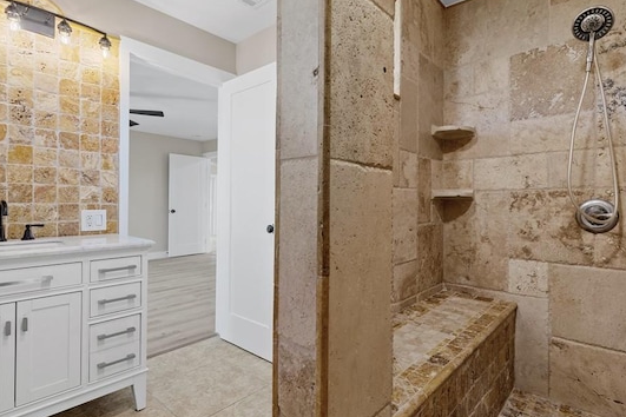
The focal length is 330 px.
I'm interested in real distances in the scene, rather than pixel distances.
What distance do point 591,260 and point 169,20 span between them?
3200 mm

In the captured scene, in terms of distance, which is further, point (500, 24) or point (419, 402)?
point (500, 24)

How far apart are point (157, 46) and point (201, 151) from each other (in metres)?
4.98

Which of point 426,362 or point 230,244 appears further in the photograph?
point 230,244

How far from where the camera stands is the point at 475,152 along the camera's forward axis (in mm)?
2068

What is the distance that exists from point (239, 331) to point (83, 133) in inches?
70.8

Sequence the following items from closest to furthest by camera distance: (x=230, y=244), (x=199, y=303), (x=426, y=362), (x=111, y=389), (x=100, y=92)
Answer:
(x=426, y=362) < (x=111, y=389) < (x=100, y=92) < (x=230, y=244) < (x=199, y=303)

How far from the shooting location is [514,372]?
1.92 meters

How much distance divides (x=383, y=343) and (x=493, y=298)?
149 cm

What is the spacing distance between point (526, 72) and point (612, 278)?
48.5 inches

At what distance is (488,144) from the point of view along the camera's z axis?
2015 millimetres

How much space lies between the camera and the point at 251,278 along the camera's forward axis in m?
2.61

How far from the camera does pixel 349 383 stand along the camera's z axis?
76 cm

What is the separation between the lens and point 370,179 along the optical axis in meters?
0.81

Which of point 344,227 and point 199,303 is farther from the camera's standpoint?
point 199,303

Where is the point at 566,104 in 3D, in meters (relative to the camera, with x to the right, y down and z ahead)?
(1.41, -0.58, 1.74)

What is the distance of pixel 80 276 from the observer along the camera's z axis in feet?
5.52

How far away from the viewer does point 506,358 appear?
1.80 metres

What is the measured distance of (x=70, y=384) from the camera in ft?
5.46

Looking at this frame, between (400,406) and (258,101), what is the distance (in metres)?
2.21

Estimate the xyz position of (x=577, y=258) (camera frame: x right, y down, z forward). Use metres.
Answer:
(1.45, 0.27, 1.73)

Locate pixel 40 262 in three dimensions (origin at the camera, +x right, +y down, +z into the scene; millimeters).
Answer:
(-1234, 242, 1560)

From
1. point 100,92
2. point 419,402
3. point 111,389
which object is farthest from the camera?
point 100,92
